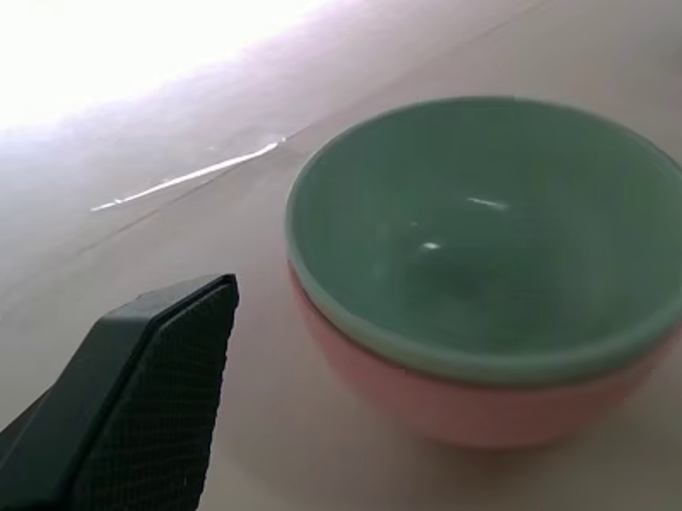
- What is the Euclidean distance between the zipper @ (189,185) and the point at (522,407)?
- No zipper in view, so I can't say.
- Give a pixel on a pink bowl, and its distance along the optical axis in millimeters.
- (474,405), 167 mm
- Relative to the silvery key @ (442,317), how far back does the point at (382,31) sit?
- I don't see any silvery key in this image.
